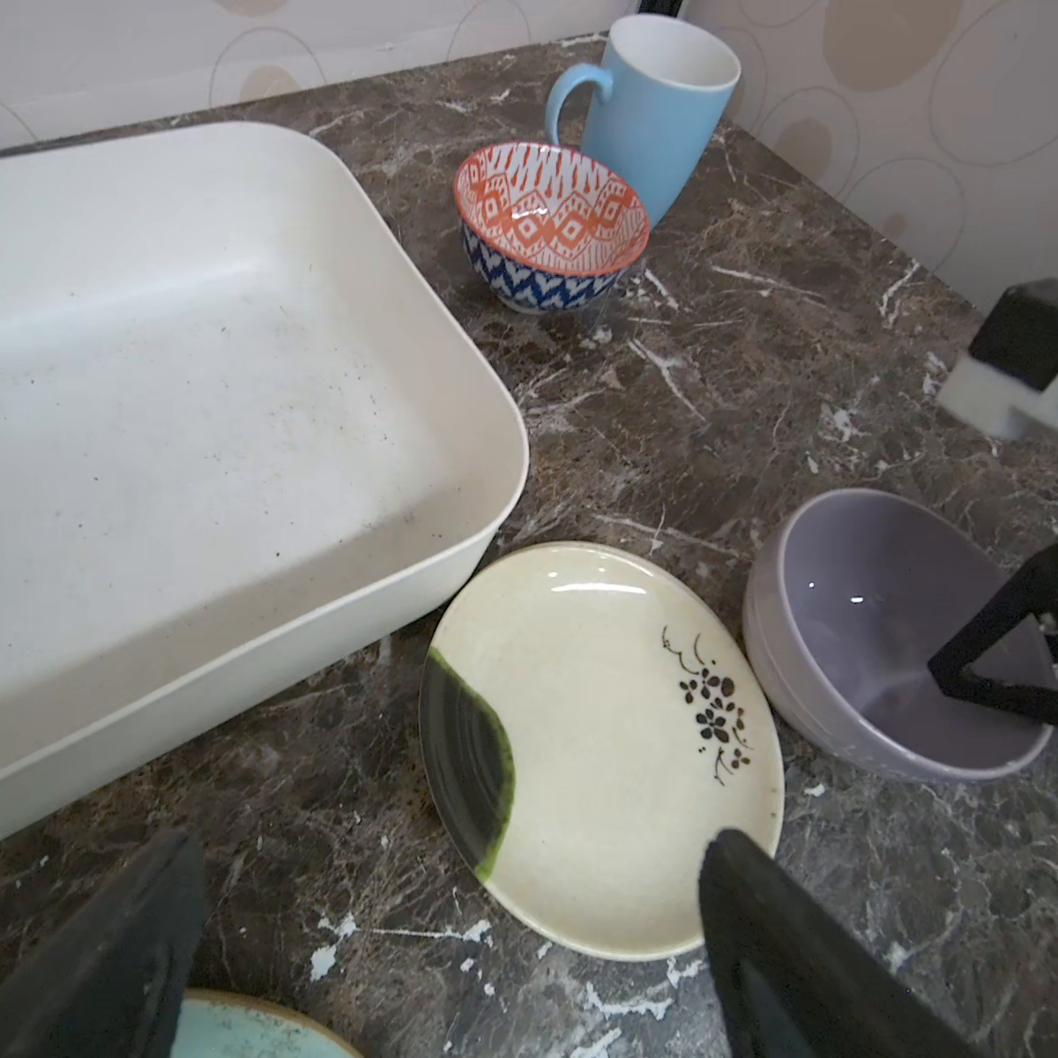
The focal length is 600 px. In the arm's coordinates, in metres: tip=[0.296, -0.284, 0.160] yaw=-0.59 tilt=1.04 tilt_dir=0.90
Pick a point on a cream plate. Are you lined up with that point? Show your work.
Cream plate: at (600, 733)
Spot straight below the gripper: (391, 908)
Error right in the image ≈ 0.086 m
Error up in the image ≈ 0.060 m
Image right, in the arm's axes = (cos(yaw), sin(yaw)) = (cos(-0.59), sin(-0.59)) = (0.831, -0.556)
Image up, in the arm's axes = (-sin(yaw), cos(yaw)) = (0.556, 0.831)
Move = error right · image right + error up · image up = 0.086 · (0.831, -0.556) + 0.060 · (0.556, 0.831) = (0.105, 0.002) m
Target = tip + move = (0.296, -0.284) + (0.105, 0.002) = (0.401, -0.282) m
Length of the move = √(0.105² + 0.002²) = 0.105 m
Lined up (within 0.02 m)? 0.105 ≥ 0.02, so no
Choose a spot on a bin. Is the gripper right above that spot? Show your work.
Bin: at (70, 413)
Spot straight below the gripper: (391, 908)
Error right in the image ≈ -0.171 m
Error up in the image ≈ 0.200 m
Image right, in the arm's axes = (cos(yaw), sin(yaw)) = (cos(-0.59), sin(-0.59)) = (0.831, -0.556)
Image up, in the arm's axes = (-sin(yaw), cos(yaw)) = (0.556, 0.831)
Move = error right · image right + error up · image up = -0.171 · (0.831, -0.556) + 0.200 · (0.556, 0.831) = (-0.031, 0.261) m
Target = tip + move = (0.296, -0.284) + (-0.031, 0.261) = (0.265, -0.023) m
Length of the move = √((-0.031)² + 0.261²) = 0.263 m
Lined up (within 0.02 m)? 0.263 ≥ 0.02, so no
